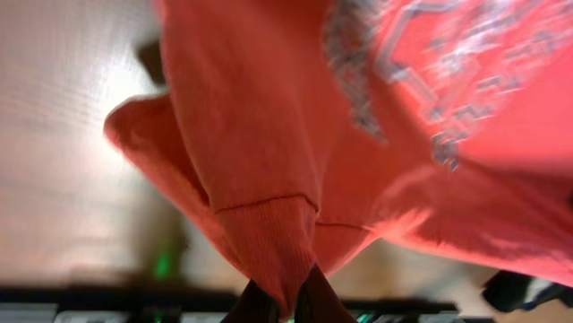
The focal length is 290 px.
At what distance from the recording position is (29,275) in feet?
0.943

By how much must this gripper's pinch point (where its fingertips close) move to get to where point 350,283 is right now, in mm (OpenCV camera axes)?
(104, 168, 389)

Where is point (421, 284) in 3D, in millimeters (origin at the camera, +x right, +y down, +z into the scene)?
(263, 243, 573)

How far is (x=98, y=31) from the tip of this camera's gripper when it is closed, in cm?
18.3

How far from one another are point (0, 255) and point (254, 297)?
0.328 metres

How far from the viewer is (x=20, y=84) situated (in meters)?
0.184

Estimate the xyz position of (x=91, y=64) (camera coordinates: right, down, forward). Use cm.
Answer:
(-12.8, -6.4, 18.8)

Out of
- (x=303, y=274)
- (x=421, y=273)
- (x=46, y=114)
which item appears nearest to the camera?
(x=303, y=274)

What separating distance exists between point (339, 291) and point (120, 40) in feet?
1.545

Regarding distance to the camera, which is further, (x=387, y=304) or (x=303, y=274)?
(x=387, y=304)

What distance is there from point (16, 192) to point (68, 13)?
0.503 ft

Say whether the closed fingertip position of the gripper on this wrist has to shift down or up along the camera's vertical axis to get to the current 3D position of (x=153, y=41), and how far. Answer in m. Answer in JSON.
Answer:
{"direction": "up", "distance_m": 0.112}

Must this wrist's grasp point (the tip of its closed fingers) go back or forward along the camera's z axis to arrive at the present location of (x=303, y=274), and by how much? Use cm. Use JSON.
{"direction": "back", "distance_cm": 2.1}

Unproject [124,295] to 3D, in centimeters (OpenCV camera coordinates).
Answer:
(-19.5, 15.8, 34.2)

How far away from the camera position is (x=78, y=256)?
0.288 meters

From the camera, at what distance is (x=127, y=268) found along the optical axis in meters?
0.319

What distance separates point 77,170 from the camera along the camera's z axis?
0.231 metres

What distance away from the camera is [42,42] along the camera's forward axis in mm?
174

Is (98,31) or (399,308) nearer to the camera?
(98,31)

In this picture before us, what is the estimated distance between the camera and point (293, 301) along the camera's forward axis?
7.1cm

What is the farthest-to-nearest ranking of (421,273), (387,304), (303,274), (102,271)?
(387,304) > (421,273) > (102,271) > (303,274)

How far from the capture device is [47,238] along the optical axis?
10.41 inches

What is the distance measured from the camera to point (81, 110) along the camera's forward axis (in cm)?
20.4

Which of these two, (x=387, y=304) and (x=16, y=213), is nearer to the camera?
(x=16, y=213)

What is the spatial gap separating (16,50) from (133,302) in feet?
0.943

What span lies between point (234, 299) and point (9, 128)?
33.1 cm

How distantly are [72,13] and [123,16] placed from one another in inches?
1.06
